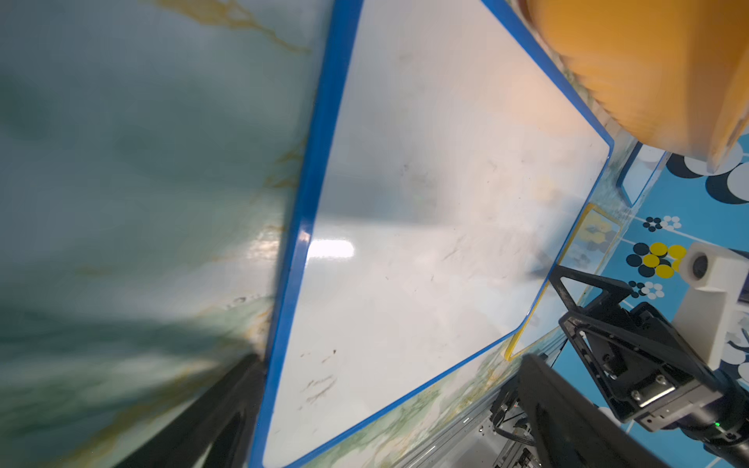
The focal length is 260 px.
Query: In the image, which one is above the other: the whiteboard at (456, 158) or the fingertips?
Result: the whiteboard at (456, 158)
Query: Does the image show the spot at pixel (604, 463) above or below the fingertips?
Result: below
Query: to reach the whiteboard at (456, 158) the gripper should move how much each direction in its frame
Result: 1.4in right, then 2.3in up, then 2.3in forward
